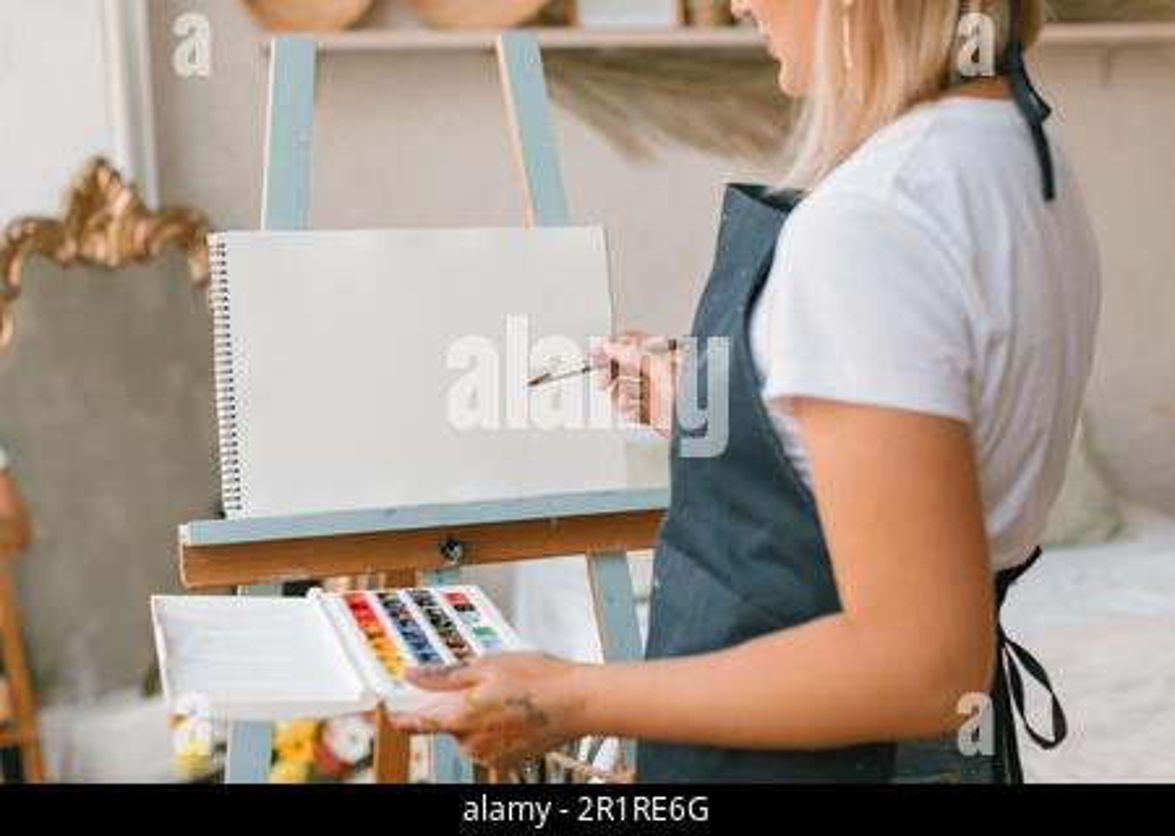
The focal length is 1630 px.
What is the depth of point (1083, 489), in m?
3.12
